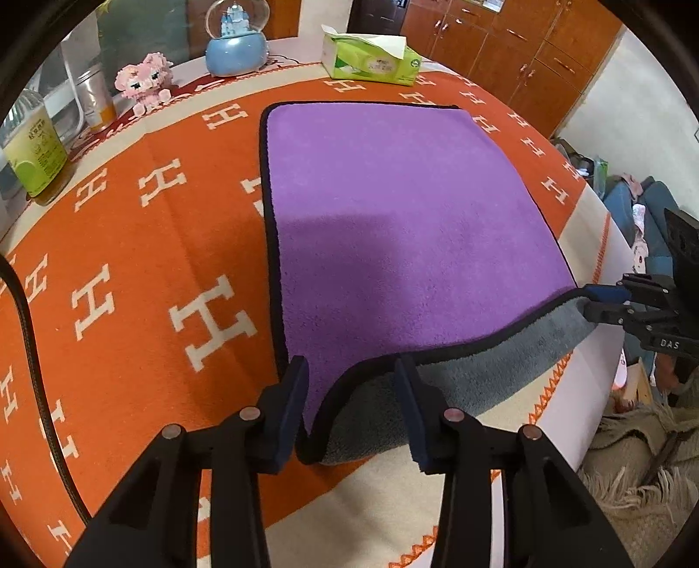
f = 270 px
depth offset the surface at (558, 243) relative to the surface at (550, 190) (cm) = -5.2
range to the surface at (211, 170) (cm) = 19.3
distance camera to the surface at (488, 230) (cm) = 20.7
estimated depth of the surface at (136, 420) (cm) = 11.2
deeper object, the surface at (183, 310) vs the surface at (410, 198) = surface at (410, 198)
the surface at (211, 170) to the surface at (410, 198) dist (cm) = 17.1
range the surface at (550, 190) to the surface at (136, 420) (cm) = 50.3
